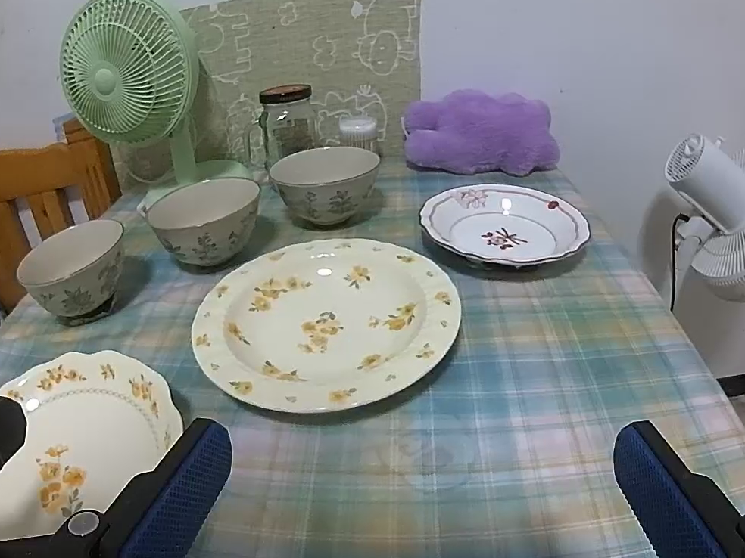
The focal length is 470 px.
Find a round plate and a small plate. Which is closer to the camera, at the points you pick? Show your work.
Round plate: at (317, 323), depth ≈ 37.2 cm
Small plate: at (490, 225), depth ≈ 51.2 cm
Comparison: 37.2 < 51.2
Closer to the camera: round plate
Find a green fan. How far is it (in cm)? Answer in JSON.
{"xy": [128, 57], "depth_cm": 40.9}
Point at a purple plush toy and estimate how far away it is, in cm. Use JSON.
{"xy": [464, 133], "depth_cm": 63.2}
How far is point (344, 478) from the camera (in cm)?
26.1
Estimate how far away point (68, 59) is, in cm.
40.4
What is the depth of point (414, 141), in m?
0.649
